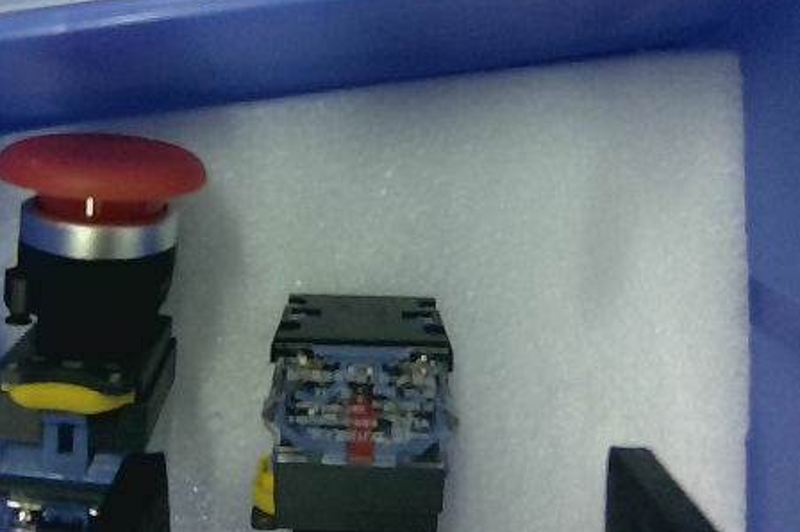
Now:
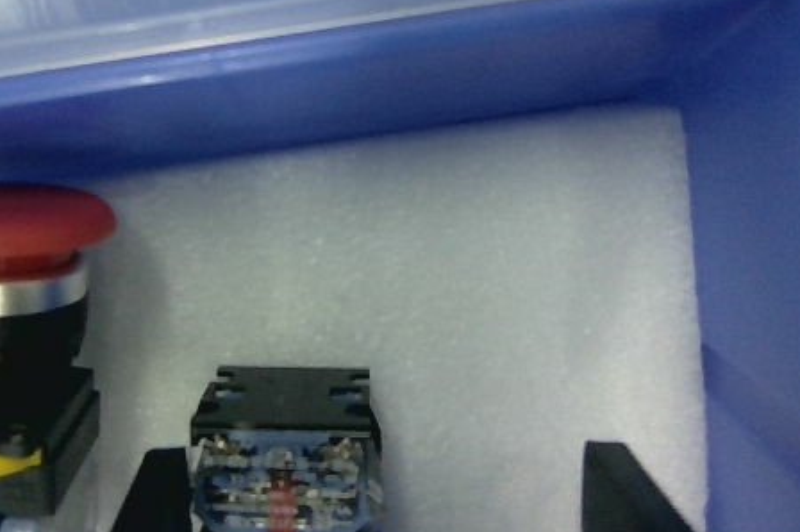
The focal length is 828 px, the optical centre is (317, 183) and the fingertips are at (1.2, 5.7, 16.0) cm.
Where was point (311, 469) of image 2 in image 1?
[391, 383]
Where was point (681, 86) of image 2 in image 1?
[741, 30]
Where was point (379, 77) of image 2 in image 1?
[464, 9]
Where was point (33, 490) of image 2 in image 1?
[125, 427]
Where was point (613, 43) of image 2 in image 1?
out of view
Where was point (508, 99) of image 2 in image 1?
[576, 38]
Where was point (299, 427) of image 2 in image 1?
[380, 343]
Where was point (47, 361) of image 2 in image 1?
[138, 304]
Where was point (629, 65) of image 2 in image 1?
[695, 6]
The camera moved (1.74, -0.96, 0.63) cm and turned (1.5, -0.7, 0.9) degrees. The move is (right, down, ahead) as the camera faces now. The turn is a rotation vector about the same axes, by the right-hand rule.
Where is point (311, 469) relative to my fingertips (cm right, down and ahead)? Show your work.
In image 1: (391, 383)
Lens distortion: small
Corrected for the turn = (391, 383) rotated by (-1.5, 0.7, -0.9) degrees = (405, 405)
Shift in x = 405 − 311 = 94 px
Pixels from centre = 405 − 317 = 88 px
Depth = (focal length × move right − pixels from centre × move ahead) ÷ shift = (828 × 1.74 − 88 × 0.63) ÷ 94 = (1440.72 − 55.44) ÷ 94 = 1385.28 ÷ 94 = 14.7 cm
Right of the camera = (x − centre x) × depth ÷ focal length = (311 − 317) × 14.7 ÷ 828 = -0.1 cm
Down from the camera = (y − centre y) × depth ÷ focal length = (469 − 183) × 14.7 ÷ 828 = 5.1 cm
From the fingertips = (right, down, depth) − fingertips = (-0.1, 5.1, 14.7) − (1.2, 5.7, 16.0) = (-1.3, -0.6, -1.3) cm
Would closing now pinch that exact spot? yes
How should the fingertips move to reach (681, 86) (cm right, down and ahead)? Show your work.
In image 1: (741, 30)
Lens distortion: small
Corrected for the turn = (741, 30) rotated by (-1.5, 0.7, -0.9) degrees = (750, 45)
Shift in x = 750 − 681 = 69 px
Pixels from centre = 750 − 317 = 433 px
Depth = (focal length × move right − pixels from centre × move ahead) ÷ shift = (828 × 1.74 − 433 × 0.63) ÷ 69 = (1440.72 − 272.79) ÷ 69 = 1167.93 ÷ 69 = 16.9 cm
Right of the camera = (x − centre x) × depth ÷ focal length = (681 − 317) × 16.9 ÷ 828 = 7.4 cm
Down from the camera = (y − centre y) × depth ÷ focal length = (86 − 183) × 16.9 ÷ 828 = -2.0 cm
From the fingertips = (right, down, depth) − fingertips = (7.4, -2.0, 16.9) − (1.2, 5.7, 16.0) = (6.2, -7.7, 0.9) cm
Would closing now pinch that exact spot? no
